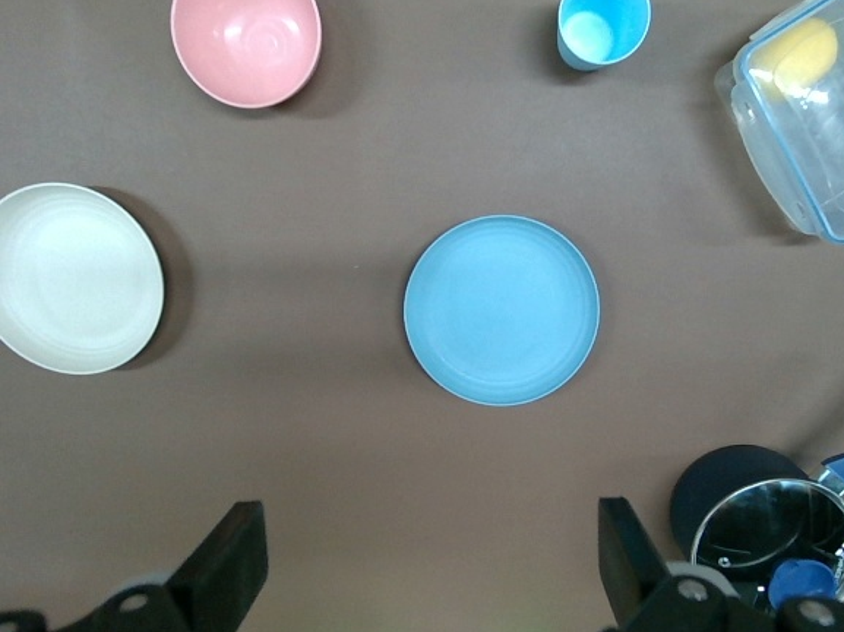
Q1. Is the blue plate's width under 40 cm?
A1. yes

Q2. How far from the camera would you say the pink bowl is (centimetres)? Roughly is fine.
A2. about 54 cm

